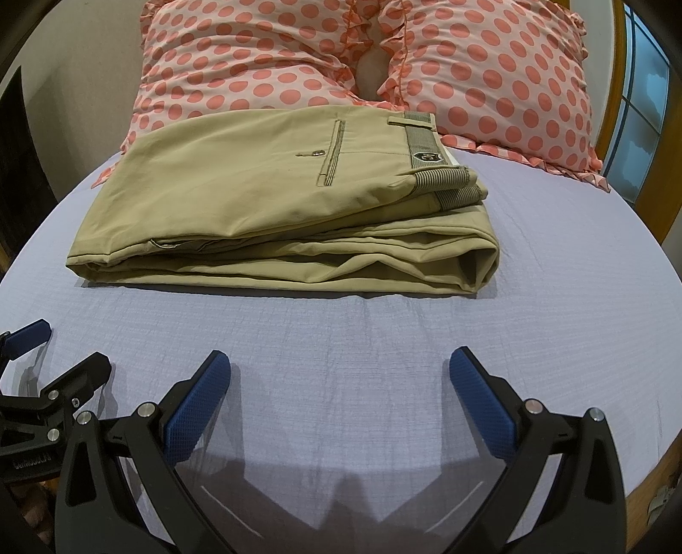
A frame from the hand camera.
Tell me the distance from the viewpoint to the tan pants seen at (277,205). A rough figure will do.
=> 14 centimeters
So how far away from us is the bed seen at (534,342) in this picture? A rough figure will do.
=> 11 centimeters
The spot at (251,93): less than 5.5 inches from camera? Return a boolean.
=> false
